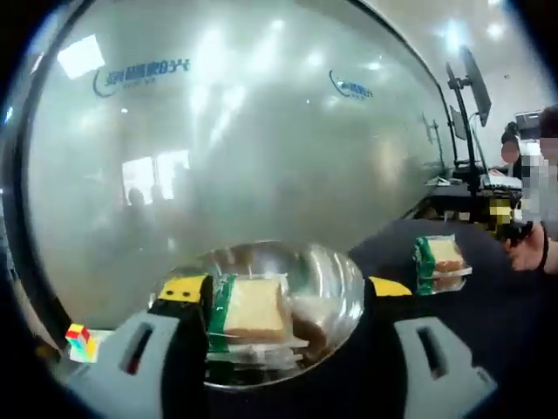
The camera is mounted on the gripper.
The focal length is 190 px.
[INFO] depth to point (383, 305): 0.068 m
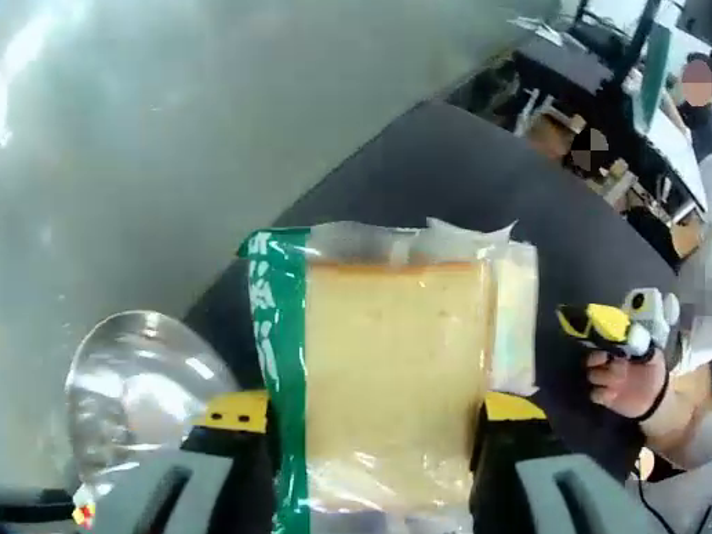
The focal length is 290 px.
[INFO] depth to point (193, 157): 0.246 m
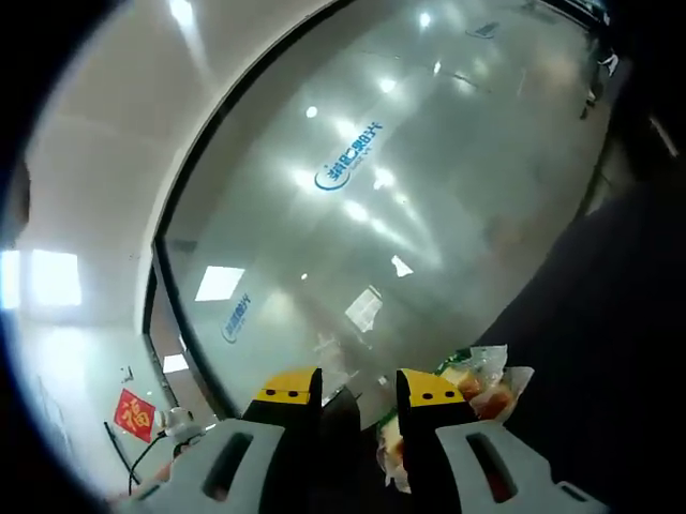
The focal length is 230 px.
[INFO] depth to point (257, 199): 0.688 m
